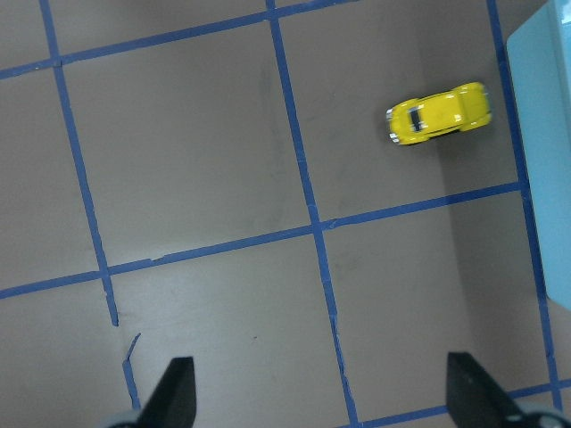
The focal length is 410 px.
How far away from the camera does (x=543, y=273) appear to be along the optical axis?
0.468m

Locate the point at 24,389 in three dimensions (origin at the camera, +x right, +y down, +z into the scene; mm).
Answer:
(-306, 204, 479)

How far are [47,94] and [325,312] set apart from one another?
1.288 ft

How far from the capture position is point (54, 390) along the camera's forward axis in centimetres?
47.9

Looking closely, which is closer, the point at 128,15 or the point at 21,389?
the point at 128,15

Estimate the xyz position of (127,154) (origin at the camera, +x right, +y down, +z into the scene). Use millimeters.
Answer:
(-178, -66, 460)

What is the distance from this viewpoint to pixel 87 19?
1.475 feet

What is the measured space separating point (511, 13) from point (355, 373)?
1.429 feet

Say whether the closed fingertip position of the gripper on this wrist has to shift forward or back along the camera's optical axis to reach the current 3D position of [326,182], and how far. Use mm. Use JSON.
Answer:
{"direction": "forward", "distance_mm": 302}

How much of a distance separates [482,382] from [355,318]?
1.178 ft

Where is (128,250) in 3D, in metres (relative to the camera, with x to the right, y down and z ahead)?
(-0.178, 0.041, 0.468)

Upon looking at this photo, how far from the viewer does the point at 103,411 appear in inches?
18.93

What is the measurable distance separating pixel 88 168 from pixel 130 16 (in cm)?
17.2

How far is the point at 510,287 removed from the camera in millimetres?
471

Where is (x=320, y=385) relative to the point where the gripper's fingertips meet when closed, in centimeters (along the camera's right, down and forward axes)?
(2.7, 14.1, 31.9)

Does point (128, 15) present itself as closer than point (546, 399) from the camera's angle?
Yes

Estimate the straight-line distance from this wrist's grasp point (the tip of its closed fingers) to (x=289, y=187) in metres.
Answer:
0.315

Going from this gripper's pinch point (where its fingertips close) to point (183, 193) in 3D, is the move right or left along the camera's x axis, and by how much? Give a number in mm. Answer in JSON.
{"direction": "left", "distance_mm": 128}

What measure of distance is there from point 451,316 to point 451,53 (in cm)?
29.3

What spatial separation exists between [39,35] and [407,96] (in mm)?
408

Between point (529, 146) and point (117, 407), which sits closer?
point (529, 146)

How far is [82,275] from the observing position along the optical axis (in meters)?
0.469

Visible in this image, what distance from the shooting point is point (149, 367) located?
477mm

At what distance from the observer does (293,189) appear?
1.519ft

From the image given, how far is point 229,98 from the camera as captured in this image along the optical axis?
456 millimetres
